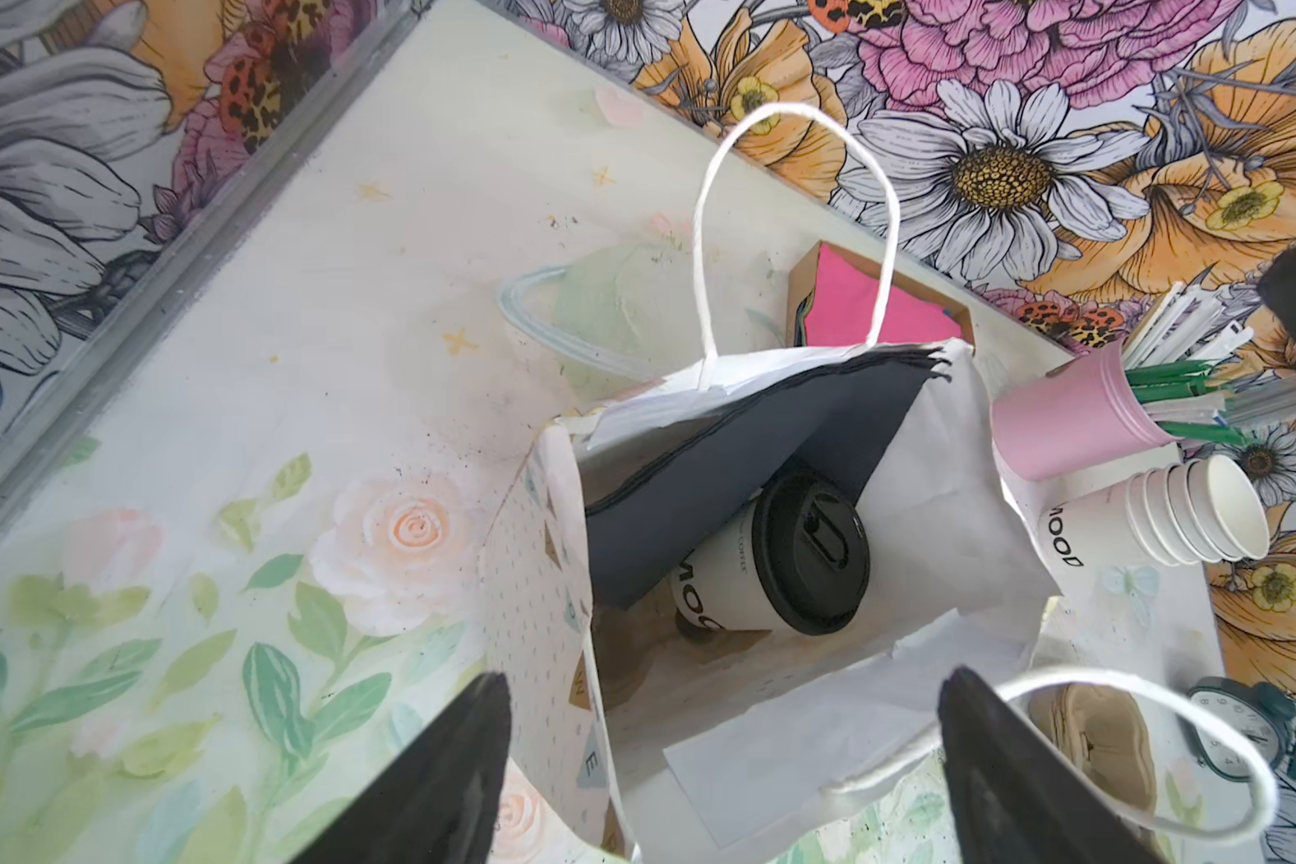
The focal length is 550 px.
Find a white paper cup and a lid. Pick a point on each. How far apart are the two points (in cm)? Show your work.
White paper cup: pixel (1227, 503), depth ≈ 50.4 cm
Lid: pixel (810, 544), depth ≈ 32.3 cm
Difference across the image ≈ 40.8 cm
Depth difference = 50.4 - 32.3 = 18.1 cm
Straight-line distance = √(difference across the image² + depth difference²) = √(40.8² + 18.1²) = 44.6 cm
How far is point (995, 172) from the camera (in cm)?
62.7
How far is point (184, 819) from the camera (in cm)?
27.8
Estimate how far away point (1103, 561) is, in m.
0.589
